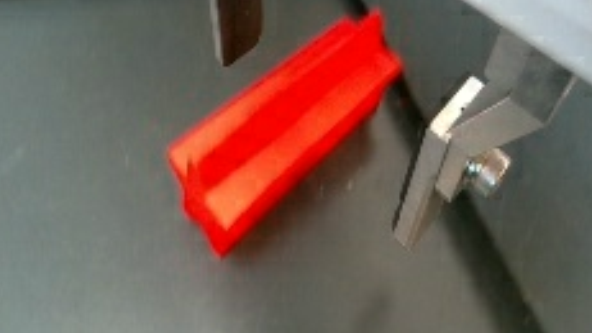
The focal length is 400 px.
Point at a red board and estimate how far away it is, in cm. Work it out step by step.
Location: (239, 162)
Edges: (187, 210), (380, 23)
Span in the image = sqrt((380 - 187)^2 + (210 - 23)^2) = 269 px
Physical span: about 10.3 cm
Distance = focal length * physical span / span in the image = 400 * 10.3 / 269 = 15.3 cm
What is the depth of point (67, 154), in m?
0.168
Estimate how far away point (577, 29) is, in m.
0.060
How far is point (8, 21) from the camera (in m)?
0.204
